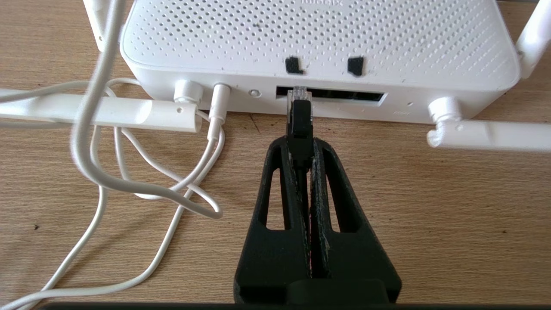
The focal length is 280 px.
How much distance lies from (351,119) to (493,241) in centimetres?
9.9

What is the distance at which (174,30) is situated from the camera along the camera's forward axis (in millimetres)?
144

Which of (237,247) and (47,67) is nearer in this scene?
(237,247)

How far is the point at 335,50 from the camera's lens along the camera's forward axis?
0.14 m

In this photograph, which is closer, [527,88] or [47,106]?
[47,106]

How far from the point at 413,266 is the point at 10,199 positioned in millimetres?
211

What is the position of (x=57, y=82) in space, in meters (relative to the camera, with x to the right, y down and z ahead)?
(-0.138, -0.049, 0.173)

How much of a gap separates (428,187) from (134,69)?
0.17 m

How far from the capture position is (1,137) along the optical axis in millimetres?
159

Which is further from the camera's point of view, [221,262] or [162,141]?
[162,141]

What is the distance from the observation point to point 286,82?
5.61 inches

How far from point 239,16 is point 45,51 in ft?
0.45

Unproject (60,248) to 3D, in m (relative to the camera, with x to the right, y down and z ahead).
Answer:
(-0.108, 0.044, 0.137)

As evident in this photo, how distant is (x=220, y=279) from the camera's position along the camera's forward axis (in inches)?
5.27

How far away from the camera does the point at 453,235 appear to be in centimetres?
14.4

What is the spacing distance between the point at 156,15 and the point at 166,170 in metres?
0.08

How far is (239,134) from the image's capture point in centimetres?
16.4

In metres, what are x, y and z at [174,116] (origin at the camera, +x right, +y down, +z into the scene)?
(-0.051, -0.021, 0.140)

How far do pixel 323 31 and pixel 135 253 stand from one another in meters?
0.15

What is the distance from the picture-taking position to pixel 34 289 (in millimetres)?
130

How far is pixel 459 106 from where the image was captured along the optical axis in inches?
5.73
